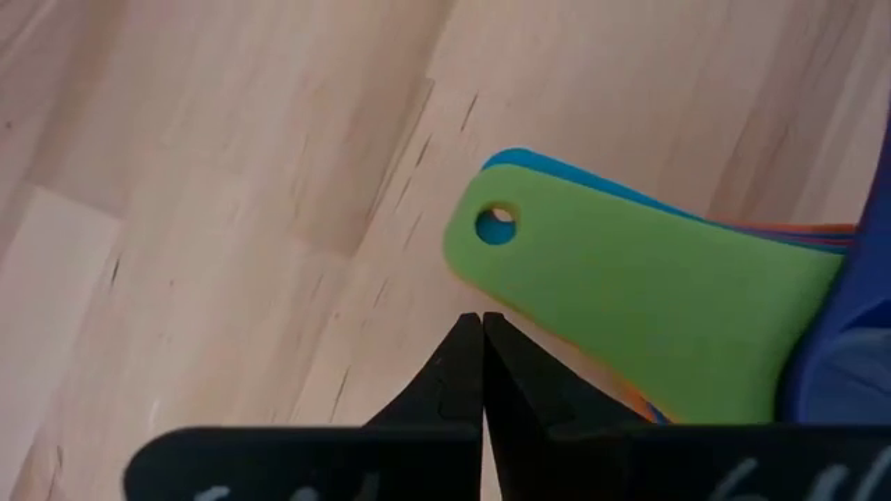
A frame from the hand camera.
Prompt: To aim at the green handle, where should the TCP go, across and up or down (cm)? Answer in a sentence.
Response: Centering the claw on the green handle means moving it 3.5 cm right and 1.3 cm up.

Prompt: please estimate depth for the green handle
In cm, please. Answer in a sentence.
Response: Looking through the camera, the green handle is about 9.5 cm away.

